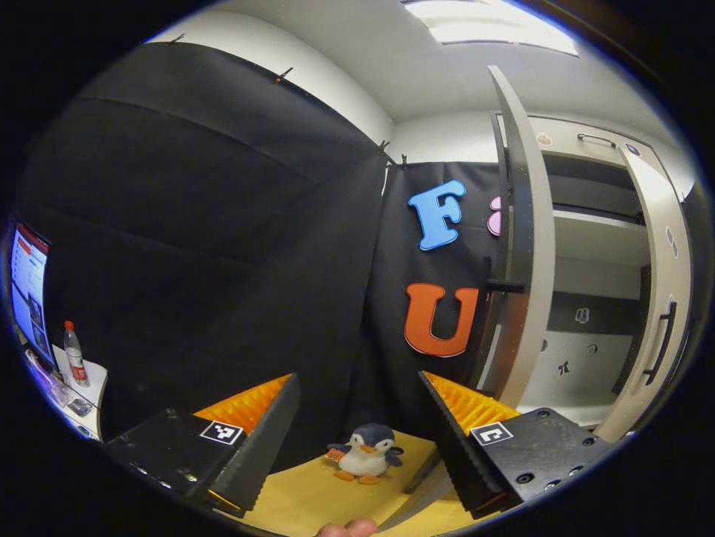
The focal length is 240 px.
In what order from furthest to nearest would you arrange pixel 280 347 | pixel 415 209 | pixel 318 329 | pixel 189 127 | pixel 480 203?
pixel 415 209
pixel 480 203
pixel 318 329
pixel 280 347
pixel 189 127

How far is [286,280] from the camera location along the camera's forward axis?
69.9cm

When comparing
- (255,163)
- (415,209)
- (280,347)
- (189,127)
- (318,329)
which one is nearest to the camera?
(189,127)

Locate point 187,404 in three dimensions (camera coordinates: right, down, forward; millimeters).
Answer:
(-493, 441, 441)

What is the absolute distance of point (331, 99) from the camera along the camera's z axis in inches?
51.79

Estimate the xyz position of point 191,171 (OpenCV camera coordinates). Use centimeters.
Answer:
(-41.7, -27.8, 44.3)

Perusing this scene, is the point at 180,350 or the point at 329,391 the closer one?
the point at 180,350

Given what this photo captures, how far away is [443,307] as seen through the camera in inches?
33.97

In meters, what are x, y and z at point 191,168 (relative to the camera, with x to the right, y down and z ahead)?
(-0.418, -0.288, 0.441)

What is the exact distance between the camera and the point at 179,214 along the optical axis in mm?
448

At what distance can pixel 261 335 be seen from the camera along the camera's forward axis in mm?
637

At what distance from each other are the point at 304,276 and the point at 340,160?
1.737 ft

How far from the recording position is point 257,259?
63.4 cm

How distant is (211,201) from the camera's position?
0.51m

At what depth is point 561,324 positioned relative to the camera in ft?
1.36

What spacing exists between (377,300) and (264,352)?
0.50 metres

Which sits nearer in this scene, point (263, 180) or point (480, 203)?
point (263, 180)

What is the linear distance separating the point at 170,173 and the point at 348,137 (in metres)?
0.72

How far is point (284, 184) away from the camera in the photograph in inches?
26.57

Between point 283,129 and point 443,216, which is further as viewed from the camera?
point 443,216

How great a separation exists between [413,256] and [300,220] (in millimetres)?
504

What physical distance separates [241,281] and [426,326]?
67.2 cm

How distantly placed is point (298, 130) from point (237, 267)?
549 mm
